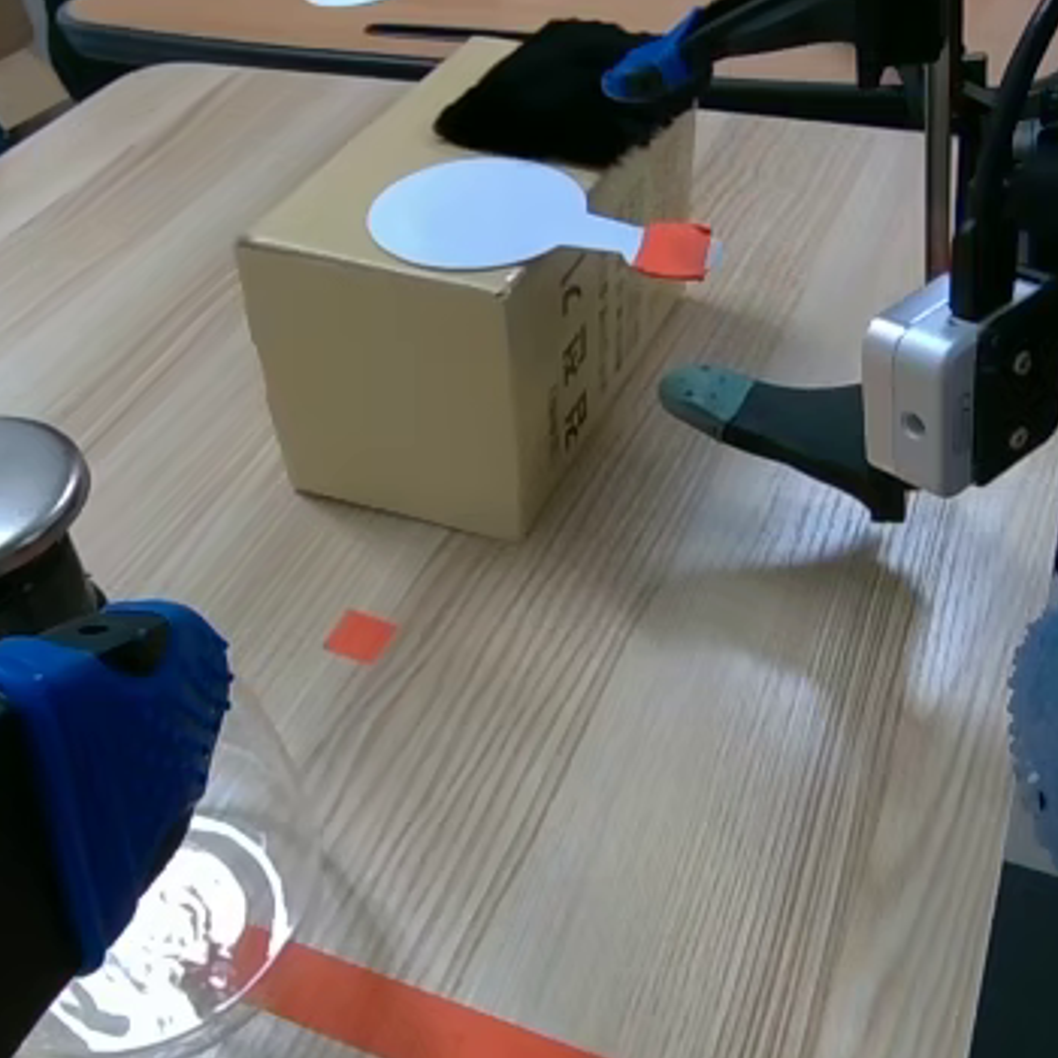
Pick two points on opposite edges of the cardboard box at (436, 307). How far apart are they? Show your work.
Real span ~ 12.8 cm
Edges: (320, 170), (569, 463)
Span in pixels = sqrt((569 - 320)**2 + (463 - 170)**2) = 385 px
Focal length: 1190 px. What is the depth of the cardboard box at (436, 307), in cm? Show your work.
Distance = focal length * real span / span in pixels = 1190 * 12.8 / 385 = 39.6 cm
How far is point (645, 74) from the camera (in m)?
0.364
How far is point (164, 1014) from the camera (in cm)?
29.9
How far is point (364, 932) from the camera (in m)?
0.313
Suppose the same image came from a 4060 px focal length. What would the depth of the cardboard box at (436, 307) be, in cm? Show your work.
Distance = focal length * real span / span in pixels = 4060 * 12.8 / 385 = 135.0 cm
